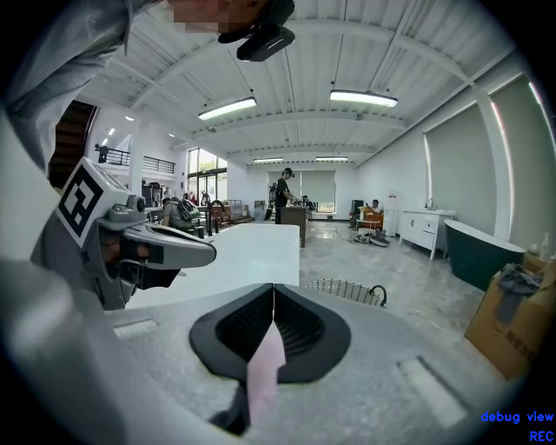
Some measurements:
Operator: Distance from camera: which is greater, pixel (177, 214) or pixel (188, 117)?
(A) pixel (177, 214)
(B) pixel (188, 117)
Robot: B
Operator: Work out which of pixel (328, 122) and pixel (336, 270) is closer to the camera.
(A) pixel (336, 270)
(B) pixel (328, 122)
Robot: A
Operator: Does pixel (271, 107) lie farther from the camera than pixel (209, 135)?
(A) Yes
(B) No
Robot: B
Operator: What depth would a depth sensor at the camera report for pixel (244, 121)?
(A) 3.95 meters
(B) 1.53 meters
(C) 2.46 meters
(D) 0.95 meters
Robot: C
